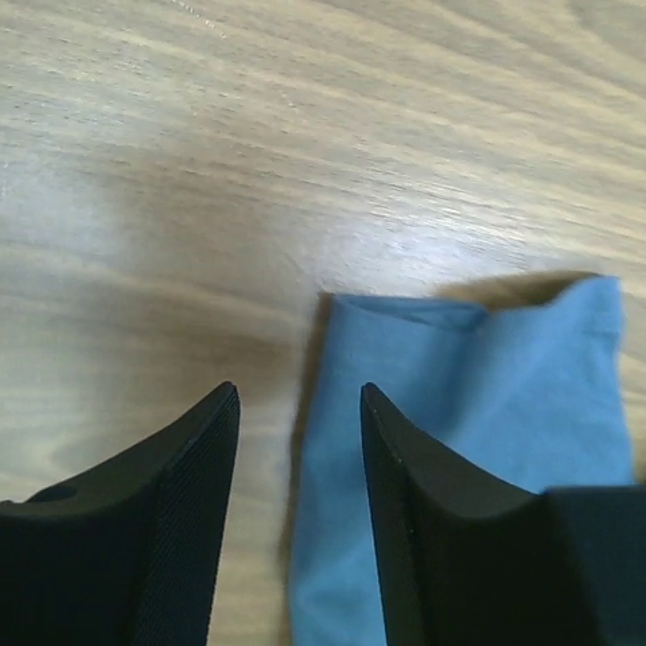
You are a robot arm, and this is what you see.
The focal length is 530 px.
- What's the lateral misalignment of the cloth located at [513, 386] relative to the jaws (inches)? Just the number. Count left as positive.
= -3.0
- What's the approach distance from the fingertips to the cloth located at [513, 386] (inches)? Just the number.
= 0.8
